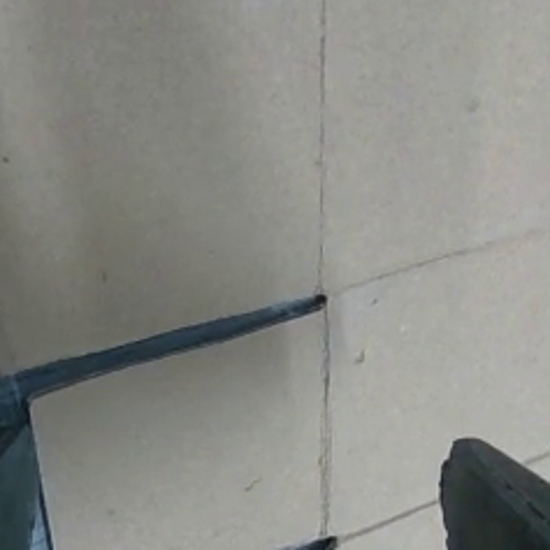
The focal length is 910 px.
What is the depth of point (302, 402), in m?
0.174
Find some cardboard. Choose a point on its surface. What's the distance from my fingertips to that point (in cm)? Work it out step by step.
Where the fingertips would meet: pixel (230, 442), depth ≈ 14.9 cm
Cardboard: pixel (179, 460), depth ≈ 16.5 cm
Ahead = object depth − fingertip depth = 16.5 − 14.9 = 1.6 cm
Right of the fingertips ≈ -0.9 cm
Down from the fingertips ≈ 0.5 cm
Total distance = √(ahead² + right² + down²) = √(1.6² + (-0.9)² + 0.5²) = 1.9 cm
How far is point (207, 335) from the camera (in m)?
0.157
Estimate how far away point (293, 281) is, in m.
0.162
